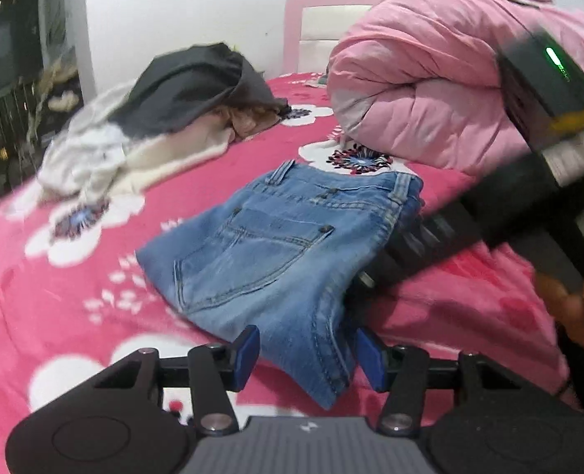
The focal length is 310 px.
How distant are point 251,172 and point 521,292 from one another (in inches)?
16.12

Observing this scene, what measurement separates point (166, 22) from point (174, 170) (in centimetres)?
165.0

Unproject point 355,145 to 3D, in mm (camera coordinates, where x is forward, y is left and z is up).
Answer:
(562, -119, 175)

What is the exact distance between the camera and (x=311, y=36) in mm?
1284

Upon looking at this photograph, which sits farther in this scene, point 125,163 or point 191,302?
point 125,163

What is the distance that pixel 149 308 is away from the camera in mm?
255

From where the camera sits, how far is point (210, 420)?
59mm

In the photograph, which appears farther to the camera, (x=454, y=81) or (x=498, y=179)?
(x=454, y=81)

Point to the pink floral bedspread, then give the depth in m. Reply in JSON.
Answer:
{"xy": [78, 291], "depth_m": 0.278}

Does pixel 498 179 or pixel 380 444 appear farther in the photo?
pixel 498 179

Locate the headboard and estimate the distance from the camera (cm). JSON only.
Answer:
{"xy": [305, 23], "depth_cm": 126.8}

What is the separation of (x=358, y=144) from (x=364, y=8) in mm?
1021

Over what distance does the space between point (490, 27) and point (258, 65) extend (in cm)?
151.6

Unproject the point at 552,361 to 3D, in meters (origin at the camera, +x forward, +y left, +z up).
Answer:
(0.176, -0.222, -0.101)

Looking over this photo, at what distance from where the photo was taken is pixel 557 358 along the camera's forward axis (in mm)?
177

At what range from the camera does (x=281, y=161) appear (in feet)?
1.70

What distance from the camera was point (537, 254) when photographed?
0.11 m

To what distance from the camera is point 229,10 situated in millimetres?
1428

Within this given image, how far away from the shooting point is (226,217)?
0.30 metres
